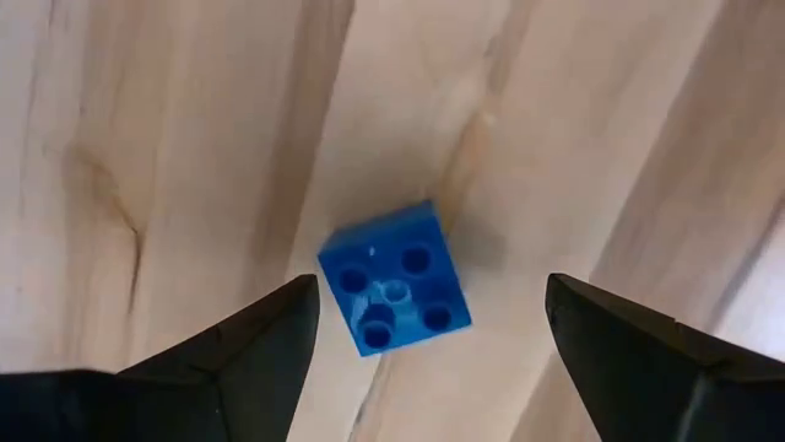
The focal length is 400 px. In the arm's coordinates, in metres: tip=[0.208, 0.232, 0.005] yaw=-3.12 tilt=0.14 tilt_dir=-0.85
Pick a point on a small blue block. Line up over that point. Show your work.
Small blue block: pixel (395, 276)
Where the gripper would land: (439, 289)
Error right in the picture ≈ -0.011 m
Error up in the picture ≈ 0.007 m
Picture right, in the arm's axes = (cos(yaw), sin(yaw)) = (cos(-3.12), sin(-3.12)) = (-1.000, -0.022)
Picture up, in the arm's axes = (-sin(yaw), cos(yaw)) = (0.022, -1.000)
Move = error right · picture right + error up · picture up = -0.011 · (-1.000, -0.022) + 0.007 · (0.022, -1.000) = (0.011, -0.007) m
Target = tip + move = (0.208, 0.232) + (0.011, -0.007) = (0.219, 0.225) m
Length of the move = √(0.011² + (-0.007)²) = 0.013 m
Lined up before the move (within 0.02 m)? 0.013 < 0.02, so yes
